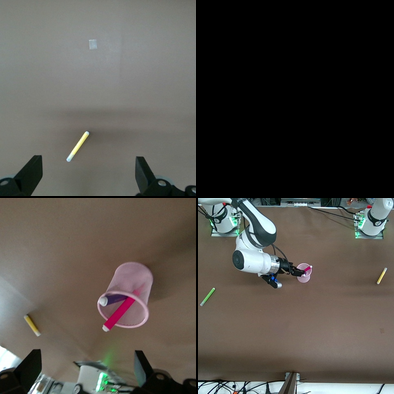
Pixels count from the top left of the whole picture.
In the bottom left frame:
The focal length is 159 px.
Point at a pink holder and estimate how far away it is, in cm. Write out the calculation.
Location: (132, 277)
Endpoints: (120, 327), (128, 262)
Span in pixels = √((128 - 120)² + (327 - 262)²) = 65 px
Actual span ≈ 12.7 cm
Depth = focal length × actual span / span in pixels = 159 × 12.7 / 65 = 31.1 cm
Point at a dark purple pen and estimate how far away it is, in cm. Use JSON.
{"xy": [112, 299], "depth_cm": 24.5}
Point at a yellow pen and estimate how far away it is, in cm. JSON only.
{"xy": [32, 325], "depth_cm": 64.5}
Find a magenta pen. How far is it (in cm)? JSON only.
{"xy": [121, 312], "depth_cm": 25.6}
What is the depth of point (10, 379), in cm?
10.2
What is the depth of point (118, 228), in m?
0.275
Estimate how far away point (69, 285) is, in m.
0.417
